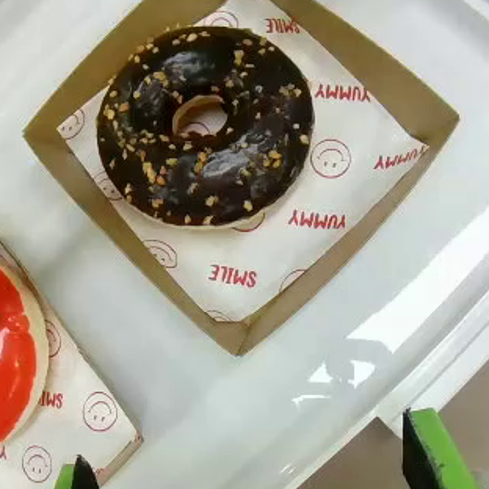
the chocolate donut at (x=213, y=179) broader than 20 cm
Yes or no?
no
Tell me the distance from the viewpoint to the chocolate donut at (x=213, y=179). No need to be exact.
22 cm
